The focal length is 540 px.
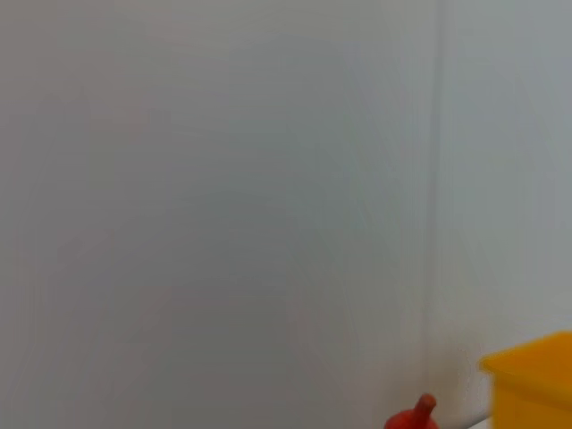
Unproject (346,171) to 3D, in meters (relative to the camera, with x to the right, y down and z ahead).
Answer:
(0.052, -0.036, 0.423)

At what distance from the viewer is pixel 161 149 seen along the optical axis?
324mm

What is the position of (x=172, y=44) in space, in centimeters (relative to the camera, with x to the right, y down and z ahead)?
(-6.3, -10.2, 32.2)

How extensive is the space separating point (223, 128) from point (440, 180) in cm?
23.7

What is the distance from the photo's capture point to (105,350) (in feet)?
1.033

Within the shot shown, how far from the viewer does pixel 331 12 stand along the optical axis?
1.308ft

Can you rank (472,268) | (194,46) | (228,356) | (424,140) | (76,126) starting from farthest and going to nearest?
(472,268), (424,140), (228,356), (194,46), (76,126)

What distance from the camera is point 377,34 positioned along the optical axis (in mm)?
431

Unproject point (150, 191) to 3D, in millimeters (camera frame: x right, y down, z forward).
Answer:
(-76, -15, 322)

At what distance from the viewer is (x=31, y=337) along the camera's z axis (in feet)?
0.949

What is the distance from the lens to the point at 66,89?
28.8cm

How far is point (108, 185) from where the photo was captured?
0.306 m

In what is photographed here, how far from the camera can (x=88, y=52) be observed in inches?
11.54

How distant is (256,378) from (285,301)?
0.189 feet

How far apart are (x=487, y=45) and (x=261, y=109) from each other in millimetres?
280

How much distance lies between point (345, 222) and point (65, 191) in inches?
8.49

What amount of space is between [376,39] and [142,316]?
0.275m

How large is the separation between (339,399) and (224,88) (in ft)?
0.864

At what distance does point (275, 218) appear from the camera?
38.4 cm

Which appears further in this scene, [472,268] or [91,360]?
[472,268]

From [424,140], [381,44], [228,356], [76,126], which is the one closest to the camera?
[76,126]

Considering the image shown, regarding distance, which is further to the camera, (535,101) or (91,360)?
(535,101)

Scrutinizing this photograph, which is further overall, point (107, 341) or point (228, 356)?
point (228, 356)
